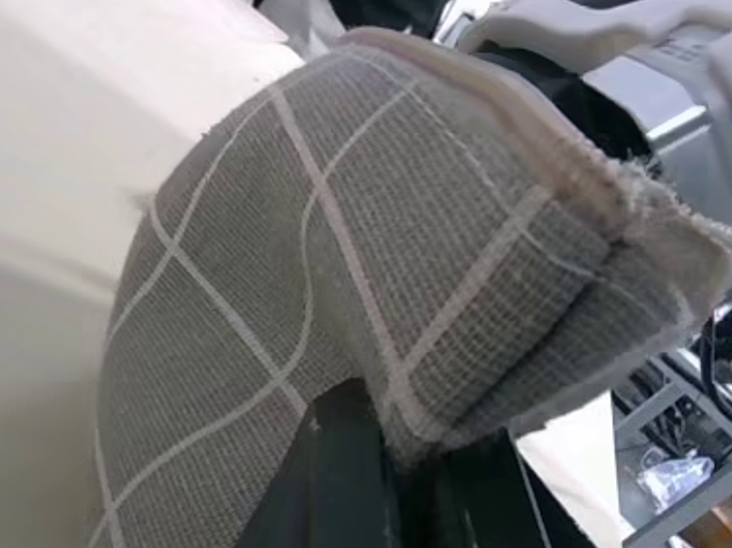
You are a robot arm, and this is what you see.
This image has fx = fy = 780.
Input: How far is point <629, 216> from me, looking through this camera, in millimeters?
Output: The camera is 68mm from point <629, 216>.
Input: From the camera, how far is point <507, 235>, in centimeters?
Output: That's 7.4cm.
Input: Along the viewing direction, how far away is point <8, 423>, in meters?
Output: Estimated at 0.157m.
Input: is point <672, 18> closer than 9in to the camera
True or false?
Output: true
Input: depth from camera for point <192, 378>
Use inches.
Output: It's 4.8in away.
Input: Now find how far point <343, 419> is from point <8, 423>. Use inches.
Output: Straight line: 4.4in.
